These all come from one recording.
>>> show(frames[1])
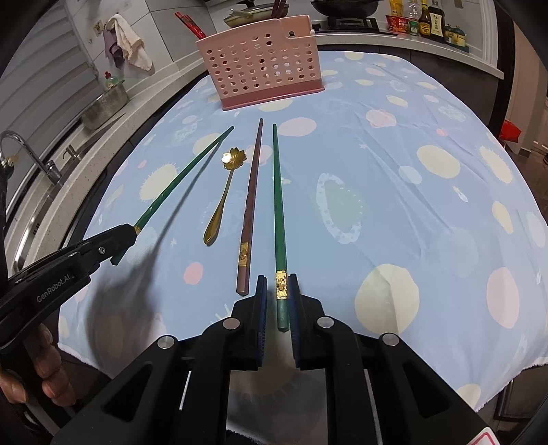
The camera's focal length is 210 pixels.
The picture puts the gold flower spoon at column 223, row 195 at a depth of 202 mm.
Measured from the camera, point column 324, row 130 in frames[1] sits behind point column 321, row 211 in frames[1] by 60 mm.
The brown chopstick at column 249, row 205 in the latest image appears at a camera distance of 186 mm.
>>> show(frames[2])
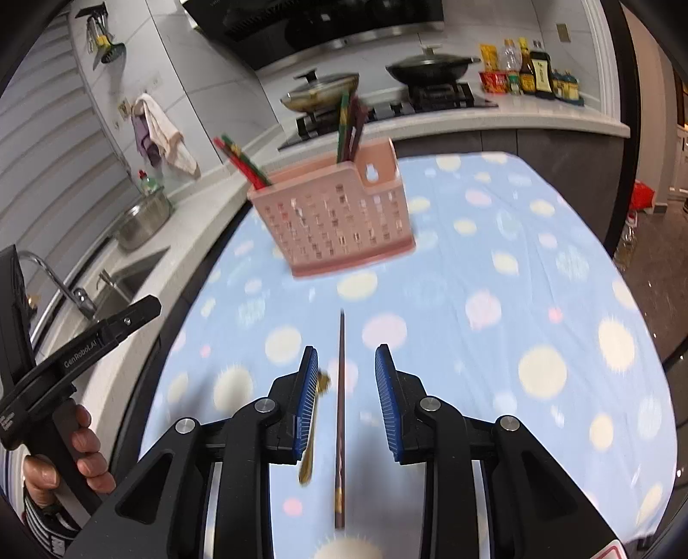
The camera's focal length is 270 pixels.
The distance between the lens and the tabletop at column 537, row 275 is 261 mm.
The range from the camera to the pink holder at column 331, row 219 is 318 mm.
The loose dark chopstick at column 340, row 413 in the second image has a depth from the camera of 236 mm.
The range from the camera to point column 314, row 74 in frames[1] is 280 mm.
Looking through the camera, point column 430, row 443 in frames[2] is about 64 mm away.
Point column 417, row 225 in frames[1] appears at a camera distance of 137 mm.
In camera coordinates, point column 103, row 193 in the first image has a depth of 318 mm.
